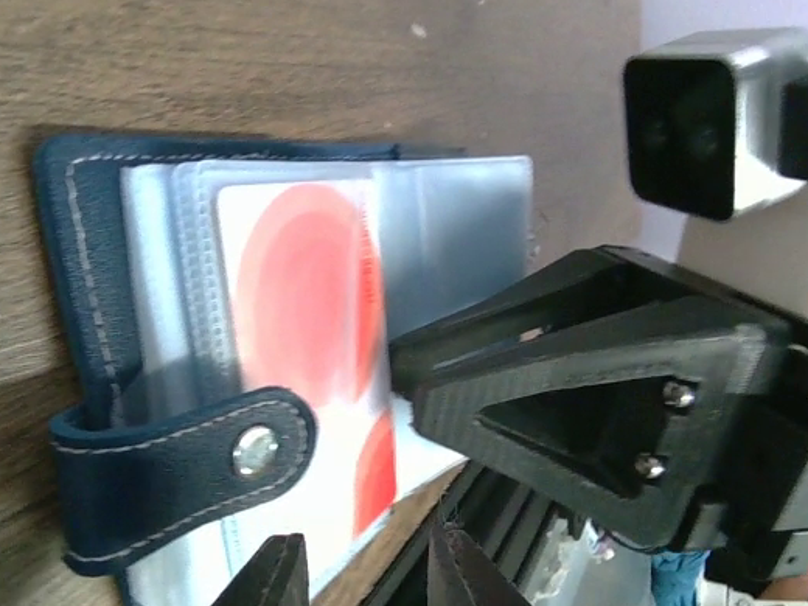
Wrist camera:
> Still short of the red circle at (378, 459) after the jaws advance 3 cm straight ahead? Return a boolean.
True
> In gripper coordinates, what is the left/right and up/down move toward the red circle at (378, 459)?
Right: 0.3 cm, down: 2.2 cm
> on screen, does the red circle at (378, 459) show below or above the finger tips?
Above
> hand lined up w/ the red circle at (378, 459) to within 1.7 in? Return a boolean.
True
